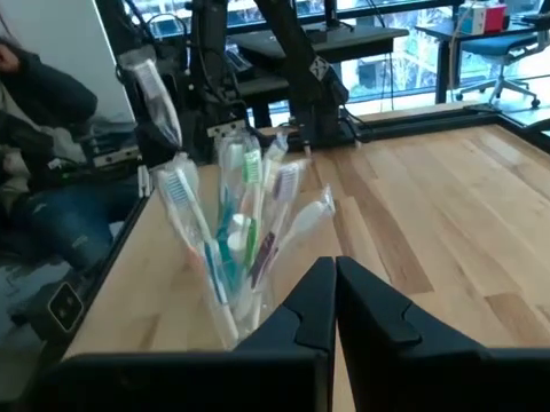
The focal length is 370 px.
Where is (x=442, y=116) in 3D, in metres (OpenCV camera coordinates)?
(0.377, -0.202, 0.802)

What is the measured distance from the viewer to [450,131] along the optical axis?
2.492 feet

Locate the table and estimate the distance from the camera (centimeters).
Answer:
(389, 218), 52.7 centimeters

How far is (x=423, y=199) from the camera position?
55.3 centimetres

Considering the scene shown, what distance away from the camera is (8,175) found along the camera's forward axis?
4.089ft

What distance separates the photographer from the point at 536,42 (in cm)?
274.6

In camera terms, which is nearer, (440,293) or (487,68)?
(440,293)

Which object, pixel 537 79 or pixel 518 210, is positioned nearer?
pixel 518 210

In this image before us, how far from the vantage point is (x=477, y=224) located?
18.81 inches

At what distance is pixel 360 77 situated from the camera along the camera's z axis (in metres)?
3.244

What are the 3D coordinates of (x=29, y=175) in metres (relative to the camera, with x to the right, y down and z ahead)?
(-0.508, -0.063, 0.804)

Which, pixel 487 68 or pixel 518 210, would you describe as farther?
pixel 487 68

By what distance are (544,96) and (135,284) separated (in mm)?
3816

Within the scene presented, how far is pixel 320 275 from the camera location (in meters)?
0.089

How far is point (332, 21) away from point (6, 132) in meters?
1.200

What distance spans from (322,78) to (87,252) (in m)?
0.896

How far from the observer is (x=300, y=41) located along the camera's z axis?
0.641 m

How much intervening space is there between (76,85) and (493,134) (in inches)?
57.47
